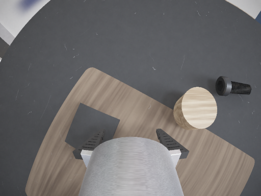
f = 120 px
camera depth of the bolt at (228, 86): 5.0 inches
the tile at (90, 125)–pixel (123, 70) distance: 3.8 inches
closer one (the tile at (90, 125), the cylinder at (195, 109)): The cylinder
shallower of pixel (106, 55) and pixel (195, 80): Pixel (195, 80)
